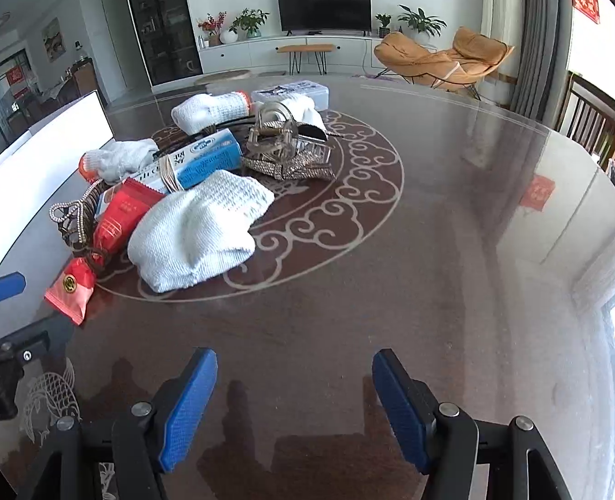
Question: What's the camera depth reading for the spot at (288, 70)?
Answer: 2.434 metres.

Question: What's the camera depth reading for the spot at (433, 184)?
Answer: 0.232 metres.

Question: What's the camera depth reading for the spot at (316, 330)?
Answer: 0.147 metres.

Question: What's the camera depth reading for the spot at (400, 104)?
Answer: 0.375 metres.

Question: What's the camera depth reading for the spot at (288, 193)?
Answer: 0.227 metres.

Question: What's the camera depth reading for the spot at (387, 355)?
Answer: 0.108 metres.

